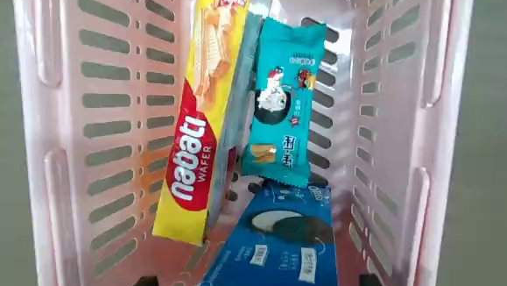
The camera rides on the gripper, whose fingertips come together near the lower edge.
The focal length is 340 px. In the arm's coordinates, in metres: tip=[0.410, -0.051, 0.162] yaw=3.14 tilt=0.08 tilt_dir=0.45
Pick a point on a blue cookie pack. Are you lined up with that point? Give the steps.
Blue cookie pack: pixel (271, 284)
Spot straight below the gripper: (262, 277)
Gap right in the picture ≈ 0.006 m
Gap up in the picture ≈ 0.004 m
Picture right, in the arm's axes = (cos(yaw), sin(yaw)) = (cos(3.14), sin(3.14)) = (-1.000, 0.002)
Picture up, in the arm's axes = (-sin(yaw), cos(yaw)) = (-0.002, -1.000)
Move = gap right × picture right + gap up × picture up = 0.006 × (-1.000, 0.002) + 0.004 × (-0.002, -1.000) = (-0.006, -0.004) m
Goal = tip + move = (0.410, -0.051) + (-0.006, -0.004) = (0.404, -0.055) m
Distance to move = √((-0.006)² + (-0.004)²) = 0.007 m
Lined up (within 0.02 m)? 0.007 < 0.02, so yes
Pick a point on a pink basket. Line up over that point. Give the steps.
Pink basket: pixel (39, 122)
Spot straight below the gripper: (262, 277)
Gap right in the picture ≈ -0.106 m
Gap up in the picture ≈ 0.072 m
Picture right, in the arm's axes = (cos(yaw), sin(yaw)) = (cos(3.14), sin(3.14)) = (-1.000, 0.002)
Picture up, in the arm's axes = (-sin(yaw), cos(yaw)) = (-0.002, -1.000)
Move = gap right × picture right + gap up × picture up = -0.106 × (-1.000, 0.002) + 0.072 × (-0.002, -1.000) = (0.106, -0.072) m
Goal = tip + move = (0.410, -0.051) + (0.106, -0.072) = (0.516, -0.123) m
Distance to move = √(0.106² + (-0.072)²) = 0.128 m
Already lined up (within 0.02 m)? 0.128 ≥ 0.02, so no
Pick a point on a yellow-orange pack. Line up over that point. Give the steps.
Yellow-orange pack: pixel (206, 113)
Spot straight below the gripper: (262, 277)
Gap right in the picture ≈ -0.041 m
Gap up in the picture ≈ 0.074 m
Picture right, in the arm's axes = (cos(yaw), sin(yaw)) = (cos(3.14), sin(3.14)) = (-1.000, 0.002)
Picture up, in the arm's axes = (-sin(yaw), cos(yaw)) = (-0.002, -1.000)
Move = gap right × picture right + gap up × picture up = -0.041 × (-1.000, 0.002) + 0.074 × (-0.002, -1.000) = (0.041, -0.074) m
Goal = tip + move = (0.410, -0.051) + (0.041, -0.074) = (0.451, -0.125) m
Distance to move = √(0.041² + (-0.074)²) = 0.085 m
Already lined up (within 0.02 m)? 0.085 ≥ 0.02, so no
